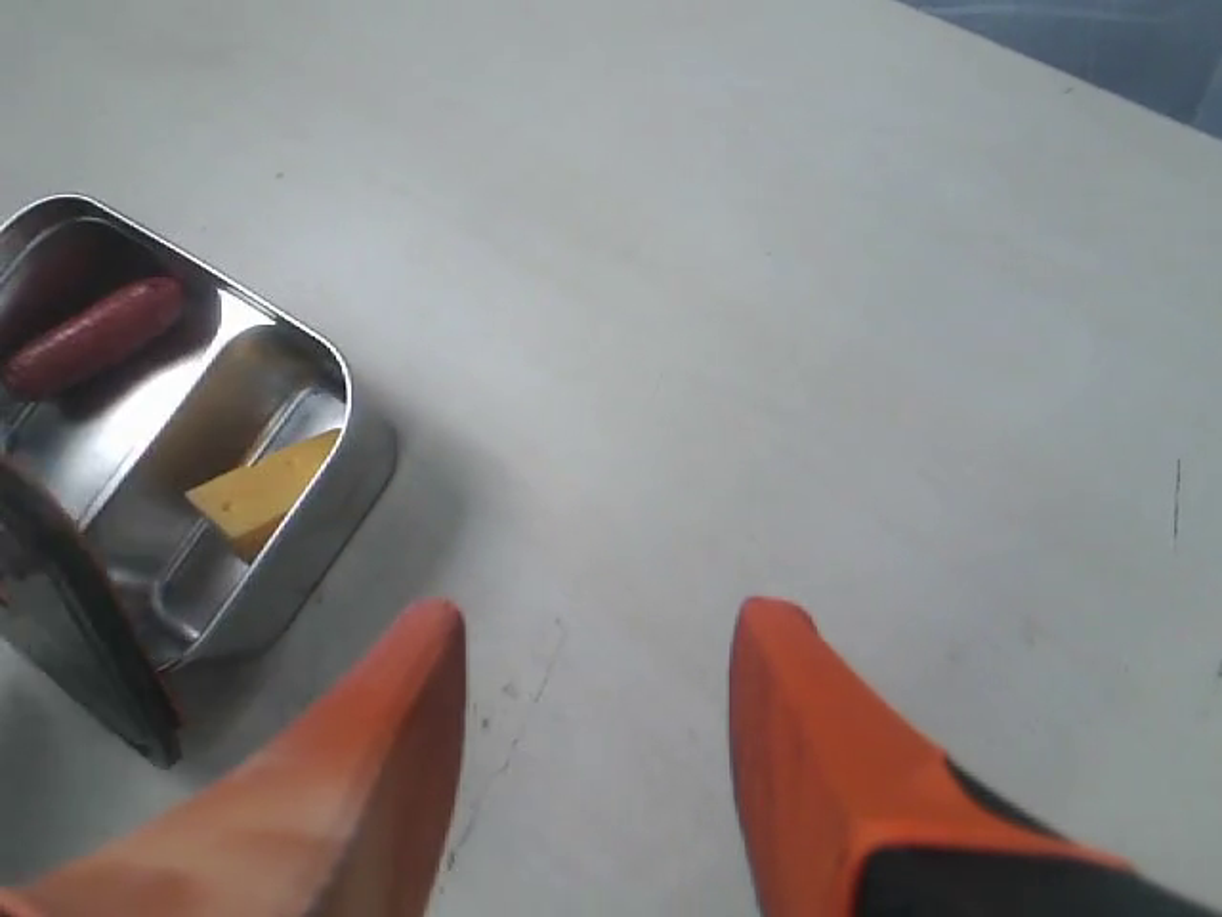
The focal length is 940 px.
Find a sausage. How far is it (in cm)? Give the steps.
Location: (94, 335)
Edge pixels: (80, 313), (112, 367)
Span in the image = √((112 − 80)² + (367 − 313)²) = 63 px
Actual span ≈ 2.9 cm
Distance = focal length × actual span / span in the image = 940 × 2.9 / 63 = 43.3 cm
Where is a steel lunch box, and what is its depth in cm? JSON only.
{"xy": [354, 461], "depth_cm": 38.7}
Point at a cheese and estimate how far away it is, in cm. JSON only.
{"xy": [266, 495], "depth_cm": 38.0}
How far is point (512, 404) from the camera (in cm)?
42.5
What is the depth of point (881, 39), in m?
0.446
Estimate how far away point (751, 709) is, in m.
0.107
